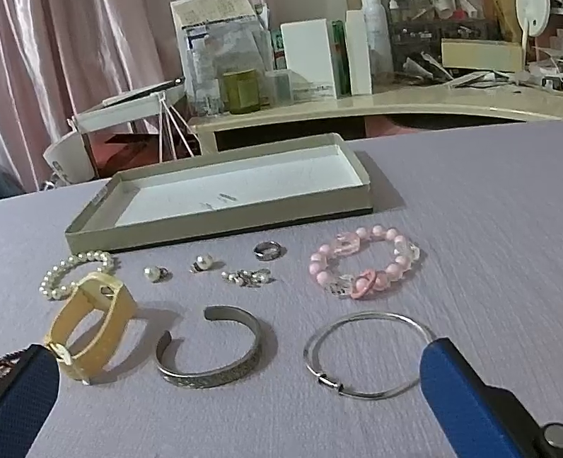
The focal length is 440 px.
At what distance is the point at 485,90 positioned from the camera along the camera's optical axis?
0.872m

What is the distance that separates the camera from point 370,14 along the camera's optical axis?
1054mm

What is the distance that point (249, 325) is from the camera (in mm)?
275

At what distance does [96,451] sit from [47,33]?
1.262 metres

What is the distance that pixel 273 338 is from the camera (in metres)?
0.263

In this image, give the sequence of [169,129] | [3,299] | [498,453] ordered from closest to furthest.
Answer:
[498,453] → [3,299] → [169,129]

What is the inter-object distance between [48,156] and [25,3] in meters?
0.588

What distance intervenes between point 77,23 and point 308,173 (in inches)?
40.87

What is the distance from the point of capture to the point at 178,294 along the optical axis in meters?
0.323

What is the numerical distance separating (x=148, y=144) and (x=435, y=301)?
37.16 inches

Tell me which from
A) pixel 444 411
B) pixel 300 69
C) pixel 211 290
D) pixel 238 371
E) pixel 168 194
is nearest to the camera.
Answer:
pixel 444 411

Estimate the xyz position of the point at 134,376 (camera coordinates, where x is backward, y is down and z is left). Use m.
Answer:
(-0.245, 0.091, 0.088)

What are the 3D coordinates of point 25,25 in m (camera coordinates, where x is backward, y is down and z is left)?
(-1.022, -0.602, 0.743)

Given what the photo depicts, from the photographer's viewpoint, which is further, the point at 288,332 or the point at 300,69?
the point at 300,69

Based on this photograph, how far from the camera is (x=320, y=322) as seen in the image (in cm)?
26.9

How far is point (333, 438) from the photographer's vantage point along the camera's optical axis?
190 mm

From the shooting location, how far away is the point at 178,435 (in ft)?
0.660

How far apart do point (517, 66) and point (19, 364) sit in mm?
1172

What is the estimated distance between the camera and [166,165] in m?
0.555

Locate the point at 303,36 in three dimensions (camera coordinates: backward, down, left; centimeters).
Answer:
(-92.0, -43.3, -5.7)

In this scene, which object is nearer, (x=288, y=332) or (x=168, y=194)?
(x=288, y=332)

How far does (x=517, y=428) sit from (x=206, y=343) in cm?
22.0

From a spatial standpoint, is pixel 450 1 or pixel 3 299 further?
pixel 450 1
